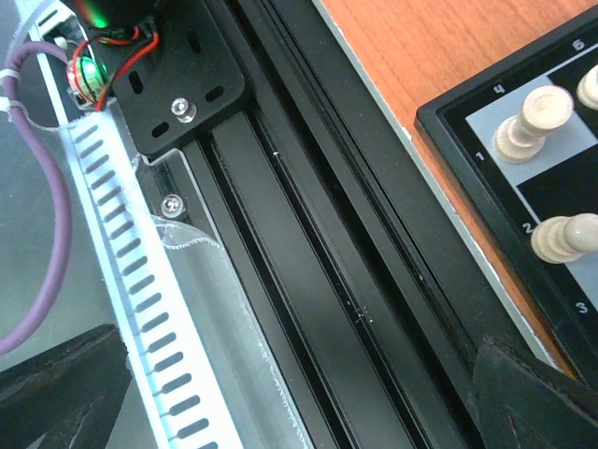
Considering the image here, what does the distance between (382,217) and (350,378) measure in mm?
79

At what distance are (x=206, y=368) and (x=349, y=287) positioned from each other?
78mm

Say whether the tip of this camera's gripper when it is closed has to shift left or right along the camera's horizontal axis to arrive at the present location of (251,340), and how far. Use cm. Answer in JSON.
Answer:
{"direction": "left", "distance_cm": 2.3}

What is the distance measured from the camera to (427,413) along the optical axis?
0.482 ft

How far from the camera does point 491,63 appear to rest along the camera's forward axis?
160 millimetres

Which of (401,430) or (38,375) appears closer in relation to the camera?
(38,375)

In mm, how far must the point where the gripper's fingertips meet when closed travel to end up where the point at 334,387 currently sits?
74

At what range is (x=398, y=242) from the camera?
0.19 meters

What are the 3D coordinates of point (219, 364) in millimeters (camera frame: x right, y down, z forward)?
(-38, 66, 172)

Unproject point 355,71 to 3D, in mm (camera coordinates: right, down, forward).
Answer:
(31, -84, 200)

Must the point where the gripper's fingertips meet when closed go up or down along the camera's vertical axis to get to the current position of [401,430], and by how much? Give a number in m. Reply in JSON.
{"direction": "down", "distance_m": 0.051}

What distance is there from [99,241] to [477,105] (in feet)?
0.65

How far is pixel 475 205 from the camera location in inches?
5.53

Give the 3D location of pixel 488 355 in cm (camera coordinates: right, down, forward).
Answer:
(4.5, 3.2, 8.7)

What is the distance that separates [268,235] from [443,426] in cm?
10.9

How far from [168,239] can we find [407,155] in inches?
5.12

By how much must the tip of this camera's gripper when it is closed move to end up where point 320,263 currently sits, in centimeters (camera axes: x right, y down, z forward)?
(0.9, -1.6, 7.4)

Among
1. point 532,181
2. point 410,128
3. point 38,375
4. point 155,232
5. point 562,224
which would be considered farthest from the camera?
point 155,232

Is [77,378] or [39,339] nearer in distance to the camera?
[77,378]

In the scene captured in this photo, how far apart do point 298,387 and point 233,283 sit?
56 millimetres

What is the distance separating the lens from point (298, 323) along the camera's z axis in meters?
0.17

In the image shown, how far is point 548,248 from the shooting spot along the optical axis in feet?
0.40

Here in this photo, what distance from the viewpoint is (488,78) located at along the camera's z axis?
144 mm

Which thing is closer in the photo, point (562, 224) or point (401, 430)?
point (562, 224)

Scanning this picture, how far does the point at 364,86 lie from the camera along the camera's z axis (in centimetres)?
19.8

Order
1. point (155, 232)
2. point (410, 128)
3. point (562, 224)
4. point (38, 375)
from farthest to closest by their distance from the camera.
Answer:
point (155, 232) → point (410, 128) → point (562, 224) → point (38, 375)

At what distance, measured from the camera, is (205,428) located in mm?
169
